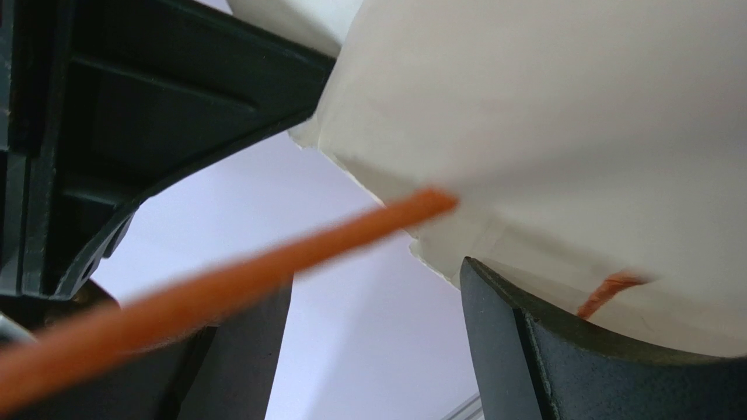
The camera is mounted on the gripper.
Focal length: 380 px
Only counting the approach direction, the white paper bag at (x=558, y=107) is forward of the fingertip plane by 3 cm.
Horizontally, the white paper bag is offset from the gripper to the right.
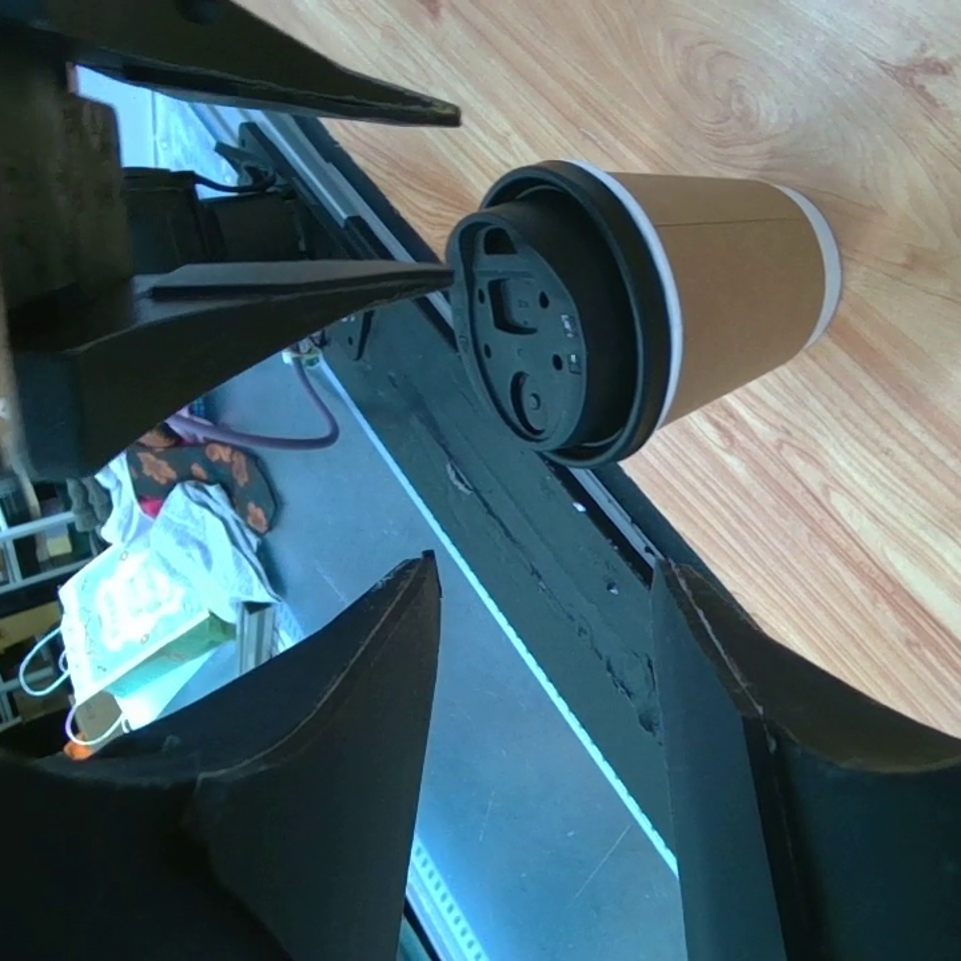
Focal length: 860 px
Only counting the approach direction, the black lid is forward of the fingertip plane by 10 cm.
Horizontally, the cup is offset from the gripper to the right.
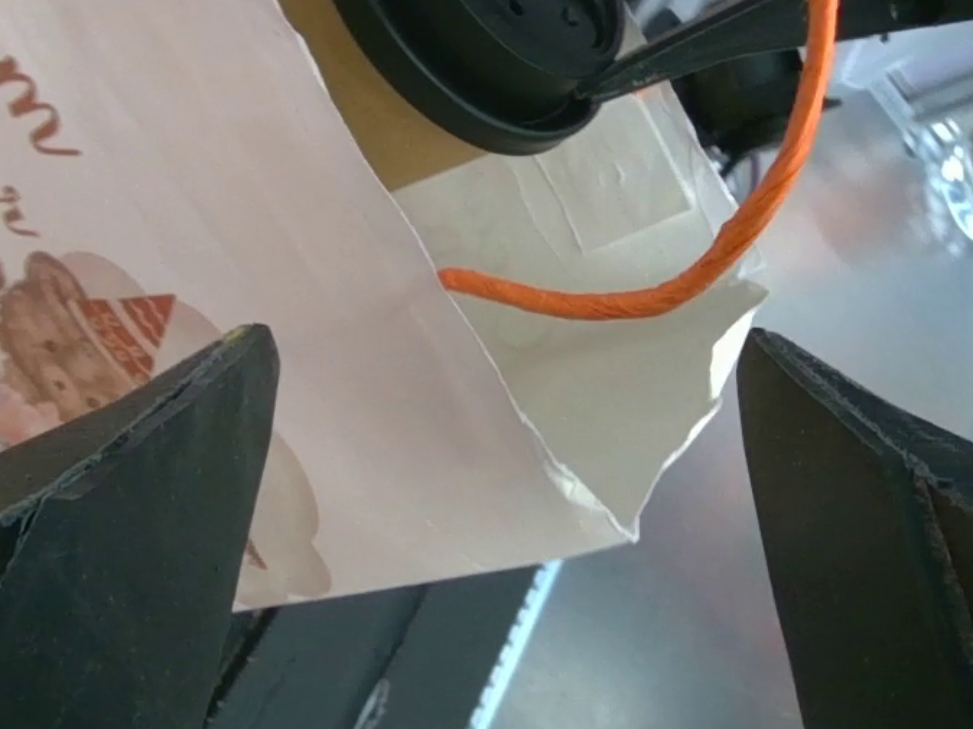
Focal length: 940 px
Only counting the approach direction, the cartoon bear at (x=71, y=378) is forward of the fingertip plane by 4 cm.
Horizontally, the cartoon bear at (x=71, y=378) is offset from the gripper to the left.
